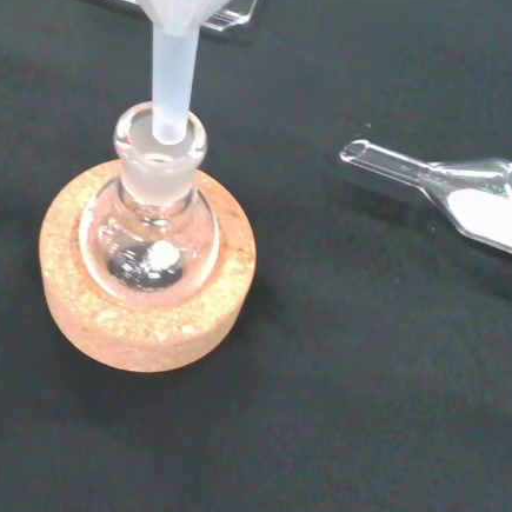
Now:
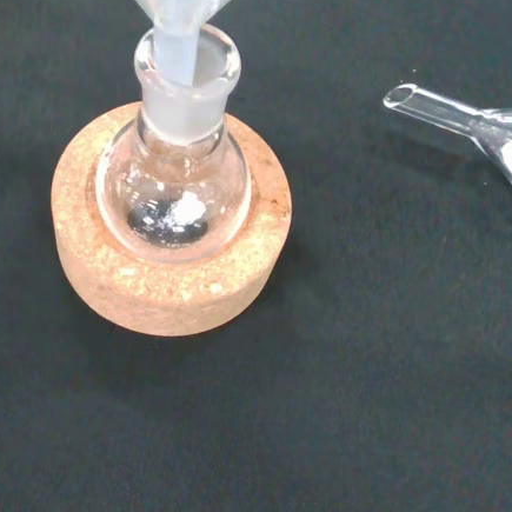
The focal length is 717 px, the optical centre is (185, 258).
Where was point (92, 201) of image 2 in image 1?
[76, 251]
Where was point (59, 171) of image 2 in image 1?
[46, 223]
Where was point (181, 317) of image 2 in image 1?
[157, 355]
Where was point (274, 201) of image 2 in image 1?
[240, 249]
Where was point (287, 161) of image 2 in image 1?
[252, 211]
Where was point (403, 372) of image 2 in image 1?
[358, 403]
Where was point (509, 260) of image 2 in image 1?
[454, 299]
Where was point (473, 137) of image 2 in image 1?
[421, 187]
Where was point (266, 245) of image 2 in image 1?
[233, 289]
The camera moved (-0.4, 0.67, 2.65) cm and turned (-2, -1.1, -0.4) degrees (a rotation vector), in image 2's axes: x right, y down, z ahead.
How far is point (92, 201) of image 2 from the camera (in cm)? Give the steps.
Same point in image 1: (76, 251)
Lens distortion: small
Corrected for the turn = (76, 251) rotated by (2, 1.1, 0.4) degrees = (90, 225)
Shift in y = 225 - 201 = 24 px
Pixels from centre = 225 - 258 = -33 px
Depth = (focal length * move down - pixels from centre * move ahead) / shift = (717 * 0.67 - (-33) * 2.65) / 24 = (480.39 - (-87.45)) / 24 = 567.84 / 24 = 23.7 cm
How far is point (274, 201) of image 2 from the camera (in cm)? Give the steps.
Same point in image 1: (240, 249)
Lens distortion: small
Corrected for the turn = (240, 249) rotated by (2, 1.1, 0.4) degrees = (254, 224)
Shift in y = 224 - 201 = 23 px
Pixels from centre = 224 - 258 = -34 px
Depth = (focal length * move down - pixels from centre * move ahead) / shift = (717 * 0.67 - (-34) * 2.65) / 23 = (480.39 - (-90.1)) / 23 = 570.49 / 23 = 24.8 cm
